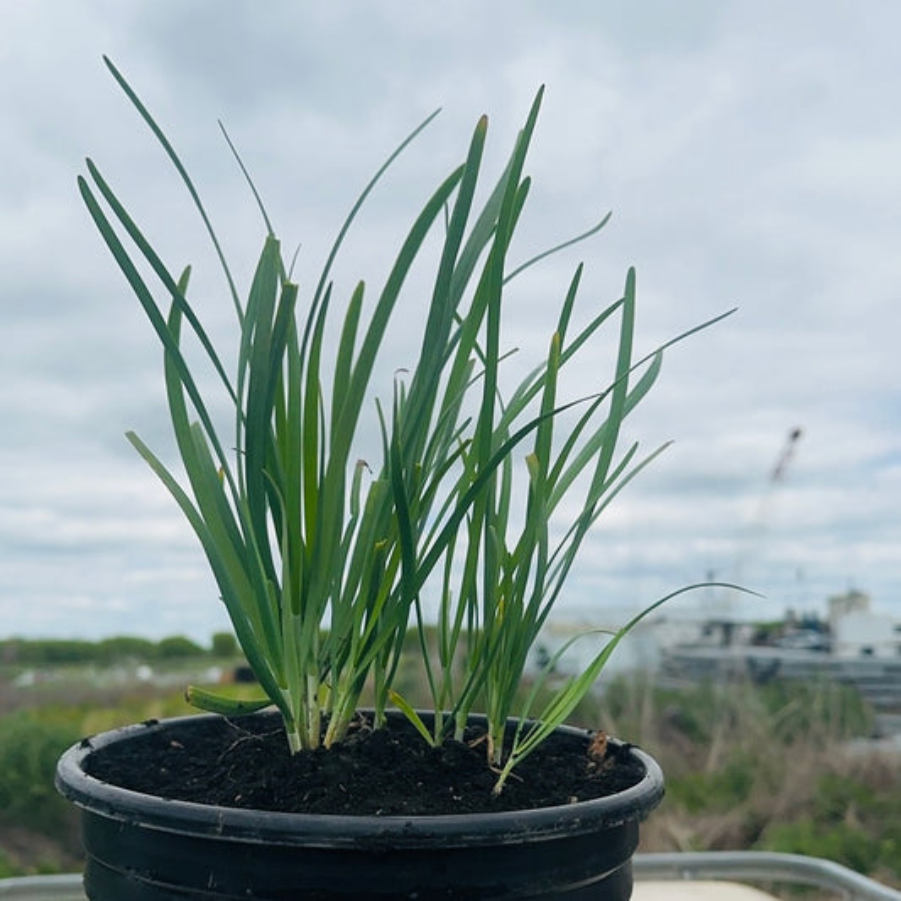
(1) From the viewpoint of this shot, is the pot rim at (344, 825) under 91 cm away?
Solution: Yes
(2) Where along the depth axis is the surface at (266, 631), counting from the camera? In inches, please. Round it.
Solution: Around 25 in.
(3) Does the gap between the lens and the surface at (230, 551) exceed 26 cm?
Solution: Yes
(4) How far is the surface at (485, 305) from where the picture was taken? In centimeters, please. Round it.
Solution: Roughly 66 cm.
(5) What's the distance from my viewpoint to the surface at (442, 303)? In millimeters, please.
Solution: It's roughly 636 mm from the lens.
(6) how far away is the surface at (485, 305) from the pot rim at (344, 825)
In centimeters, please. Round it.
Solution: Looks like 22 cm.
